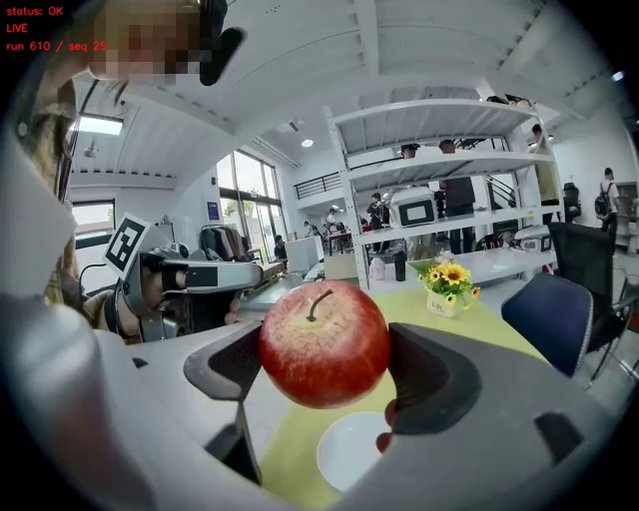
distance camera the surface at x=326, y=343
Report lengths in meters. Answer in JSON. {"answer_m": 0.08}
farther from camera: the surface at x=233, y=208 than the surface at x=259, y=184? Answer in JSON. {"answer": false}
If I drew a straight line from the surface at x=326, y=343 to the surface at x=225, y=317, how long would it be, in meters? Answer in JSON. {"answer_m": 0.15}
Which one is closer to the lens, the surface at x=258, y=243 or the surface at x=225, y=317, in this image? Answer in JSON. {"answer": "surface at x=225, y=317"}
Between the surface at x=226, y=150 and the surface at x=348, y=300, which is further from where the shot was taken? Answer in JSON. {"answer": "surface at x=226, y=150"}
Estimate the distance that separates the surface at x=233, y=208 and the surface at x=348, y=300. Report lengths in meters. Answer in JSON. {"answer_m": 5.17}
